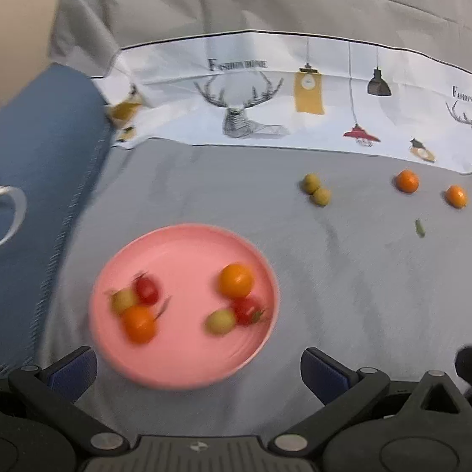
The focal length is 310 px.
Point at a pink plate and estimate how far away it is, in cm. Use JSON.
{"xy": [184, 363], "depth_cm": 30.3}
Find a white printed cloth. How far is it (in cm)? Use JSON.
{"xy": [294, 102], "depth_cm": 56.2}
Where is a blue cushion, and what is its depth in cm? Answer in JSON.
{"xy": [11, 161], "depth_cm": 31.1}
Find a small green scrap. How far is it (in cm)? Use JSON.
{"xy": [419, 227], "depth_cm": 38.3}
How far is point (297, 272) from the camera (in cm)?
36.2
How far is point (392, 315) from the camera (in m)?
0.314
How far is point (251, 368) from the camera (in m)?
0.299
